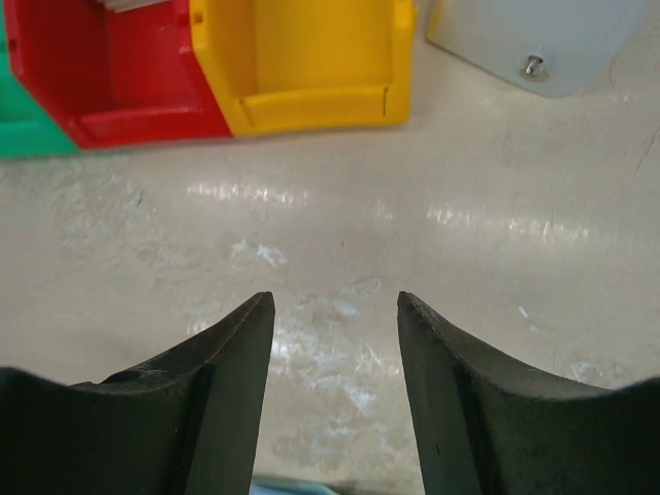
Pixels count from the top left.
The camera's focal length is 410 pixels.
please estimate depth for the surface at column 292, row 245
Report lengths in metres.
0.312
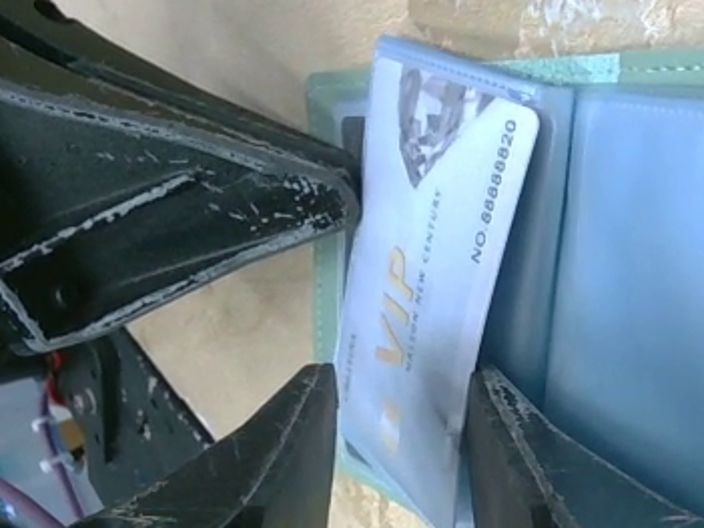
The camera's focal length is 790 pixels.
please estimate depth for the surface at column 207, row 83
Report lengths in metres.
0.252
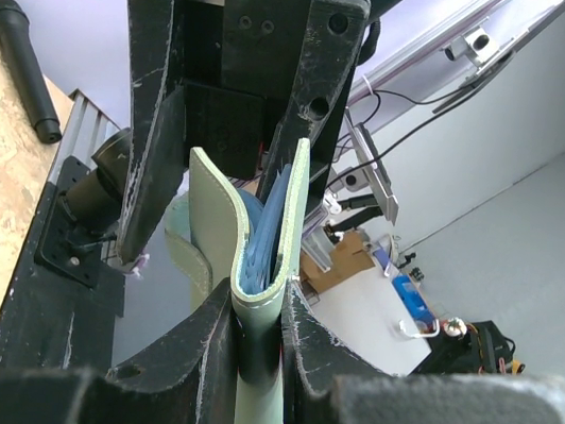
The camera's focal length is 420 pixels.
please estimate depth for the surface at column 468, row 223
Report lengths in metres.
3.279
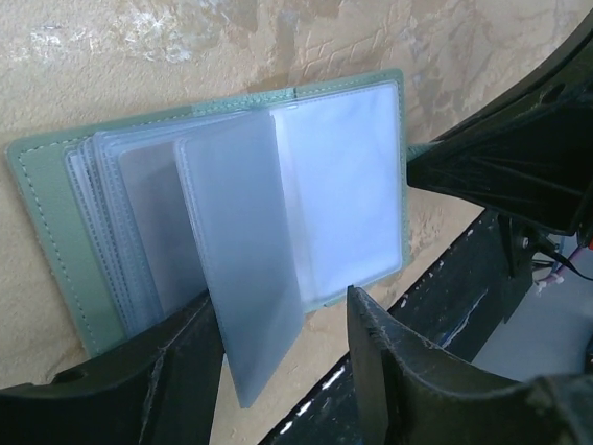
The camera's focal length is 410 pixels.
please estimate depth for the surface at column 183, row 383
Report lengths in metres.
0.092
